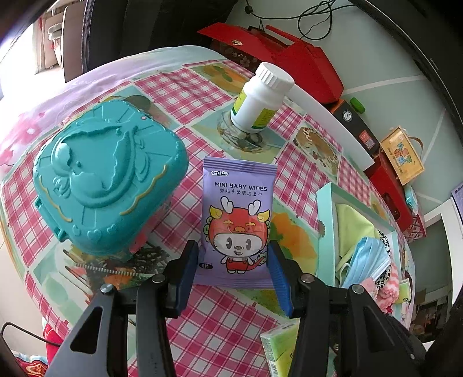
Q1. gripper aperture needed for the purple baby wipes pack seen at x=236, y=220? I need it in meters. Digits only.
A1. 0.049

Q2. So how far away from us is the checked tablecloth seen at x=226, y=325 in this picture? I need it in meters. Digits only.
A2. 0.130

